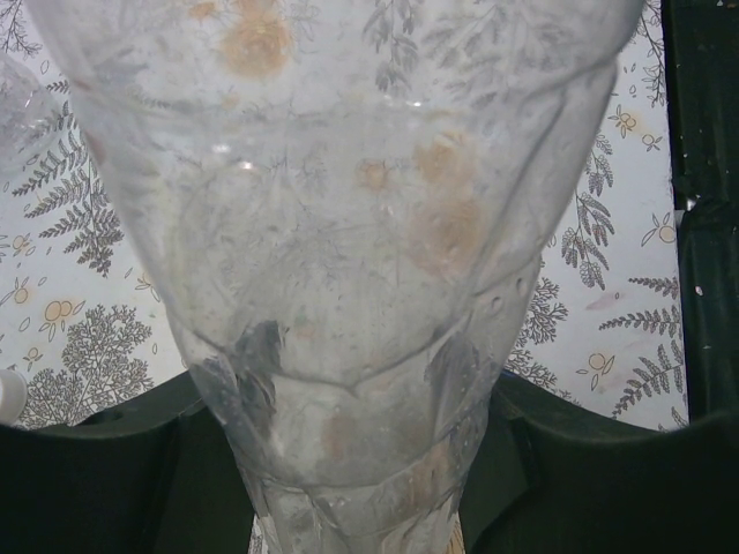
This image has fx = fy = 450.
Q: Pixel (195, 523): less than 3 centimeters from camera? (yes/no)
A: no
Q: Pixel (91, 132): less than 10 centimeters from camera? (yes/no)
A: no
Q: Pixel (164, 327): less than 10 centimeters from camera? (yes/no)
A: no
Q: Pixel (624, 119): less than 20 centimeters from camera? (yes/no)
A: no
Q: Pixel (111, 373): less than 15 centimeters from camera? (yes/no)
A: no
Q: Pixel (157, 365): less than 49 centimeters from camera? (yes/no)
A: yes
